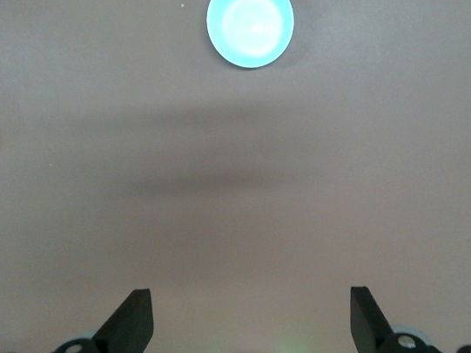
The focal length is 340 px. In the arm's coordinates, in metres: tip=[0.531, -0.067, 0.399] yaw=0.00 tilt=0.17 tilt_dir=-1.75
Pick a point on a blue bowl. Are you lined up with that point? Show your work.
Blue bowl: at (249, 20)
Spot straight below the gripper: (271, 137)
Offset right in the picture ≈ -0.030 m
Offset up in the picture ≈ 0.178 m
Picture right, in the arm's axes = (cos(yaw), sin(yaw)) = (cos(0.00), sin(0.00)) = (1.000, 0.000)
Picture up, in the arm's axes = (-sin(yaw), cos(yaw)) = (0.000, 1.000)
Move = offset right * picture right + offset up * picture up = -0.030 * (1.000, 0.000) + 0.178 * (0.000, 1.000) = (-0.030, 0.178) m
Target = tip + move = (0.531, -0.067) + (-0.030, 0.178) = (0.501, 0.111) m
Distance to move = sqrt((-0.030)^2 + 0.178^2) = 0.181 m
Lined up (within 0.02 m)? 0.181 >= 0.02, so no
